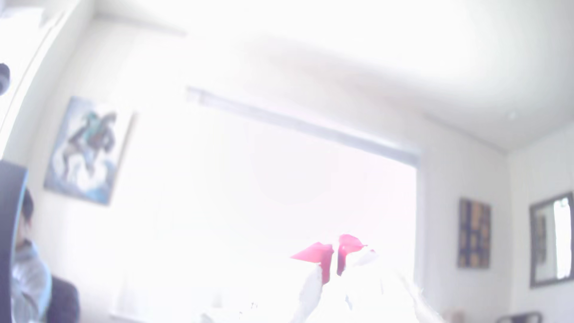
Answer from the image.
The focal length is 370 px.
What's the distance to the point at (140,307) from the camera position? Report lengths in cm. 138.5 centimetres
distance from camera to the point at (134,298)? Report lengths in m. 1.390 metres
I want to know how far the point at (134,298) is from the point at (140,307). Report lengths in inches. 1.8 inches
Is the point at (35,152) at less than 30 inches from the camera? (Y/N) N
